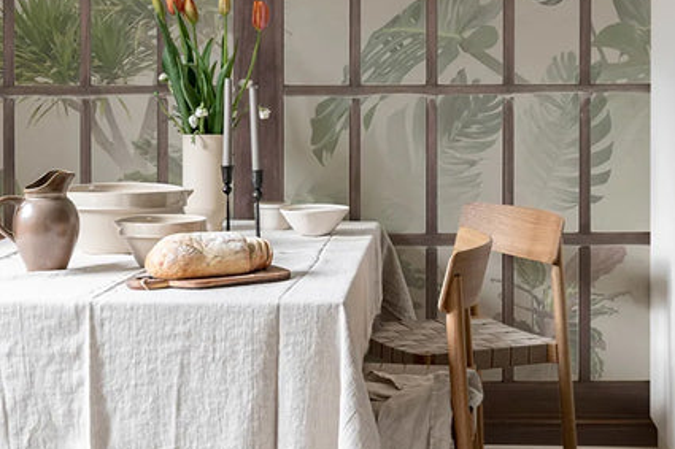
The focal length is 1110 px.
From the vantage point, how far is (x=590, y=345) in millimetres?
3475

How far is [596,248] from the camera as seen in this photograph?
3.44 metres

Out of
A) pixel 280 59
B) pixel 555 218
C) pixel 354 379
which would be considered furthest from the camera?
pixel 280 59

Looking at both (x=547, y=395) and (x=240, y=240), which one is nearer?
(x=240, y=240)

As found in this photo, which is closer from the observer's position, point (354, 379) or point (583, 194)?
point (354, 379)

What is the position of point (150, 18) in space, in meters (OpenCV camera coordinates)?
(-0.58, -0.65, 3.44)

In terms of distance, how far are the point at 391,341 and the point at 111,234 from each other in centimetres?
86

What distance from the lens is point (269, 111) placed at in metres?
3.39

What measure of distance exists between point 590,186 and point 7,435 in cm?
200

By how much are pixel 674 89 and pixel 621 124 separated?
1.06 ft

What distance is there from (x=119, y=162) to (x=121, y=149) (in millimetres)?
41

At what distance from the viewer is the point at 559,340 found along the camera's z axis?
314 centimetres

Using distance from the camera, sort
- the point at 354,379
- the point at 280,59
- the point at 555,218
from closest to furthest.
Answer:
the point at 354,379
the point at 555,218
the point at 280,59

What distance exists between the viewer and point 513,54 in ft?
11.1

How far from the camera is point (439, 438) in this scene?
238 cm

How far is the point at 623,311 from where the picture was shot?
11.4ft

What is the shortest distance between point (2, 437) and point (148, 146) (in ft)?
5.18

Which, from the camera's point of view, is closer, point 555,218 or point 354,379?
point 354,379

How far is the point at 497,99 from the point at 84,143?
1.30 m

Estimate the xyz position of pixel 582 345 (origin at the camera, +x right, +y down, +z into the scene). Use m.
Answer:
(0.77, 0.37, 3.47)

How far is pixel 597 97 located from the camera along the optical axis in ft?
11.1

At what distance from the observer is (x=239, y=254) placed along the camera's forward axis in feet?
7.25

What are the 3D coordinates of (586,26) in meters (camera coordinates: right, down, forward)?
(0.77, -0.61, 3.35)
